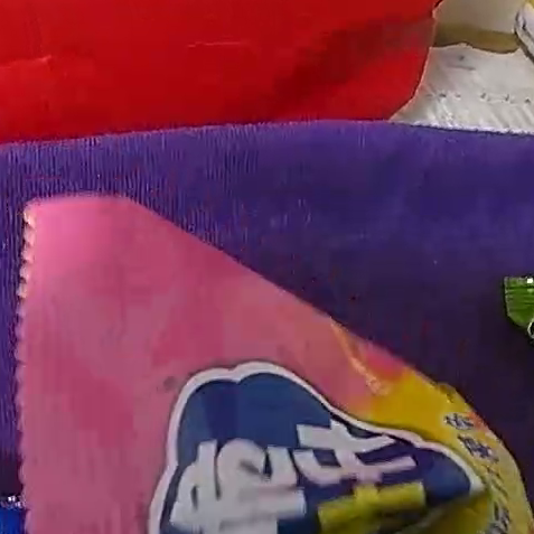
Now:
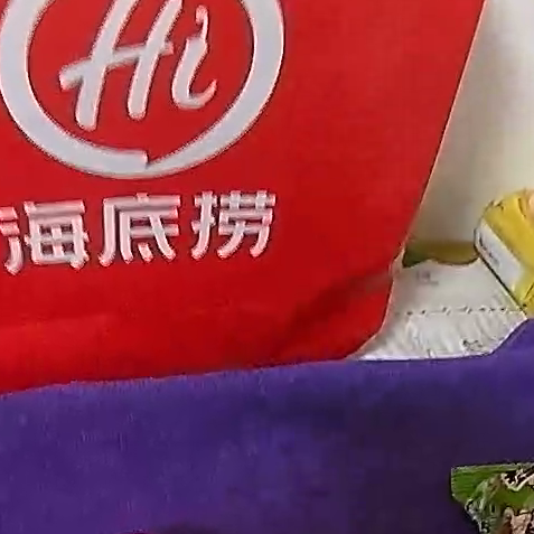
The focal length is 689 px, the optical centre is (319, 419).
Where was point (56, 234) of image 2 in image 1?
out of view
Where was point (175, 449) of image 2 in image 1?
hidden
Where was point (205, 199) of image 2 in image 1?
out of view
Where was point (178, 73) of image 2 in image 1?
out of view
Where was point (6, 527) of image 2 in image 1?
out of view
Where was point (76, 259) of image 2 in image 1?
out of view
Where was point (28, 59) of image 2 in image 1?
out of view
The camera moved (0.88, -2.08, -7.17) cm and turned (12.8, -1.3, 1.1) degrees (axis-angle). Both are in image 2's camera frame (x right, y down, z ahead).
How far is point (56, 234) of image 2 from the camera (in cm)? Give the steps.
Match in image 1: out of view, so can't triangulate
Depth by eye: about 21.2 cm
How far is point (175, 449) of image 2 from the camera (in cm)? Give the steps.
Match in image 1: hidden, so can't triangulate
Depth by eye: about 24.8 cm
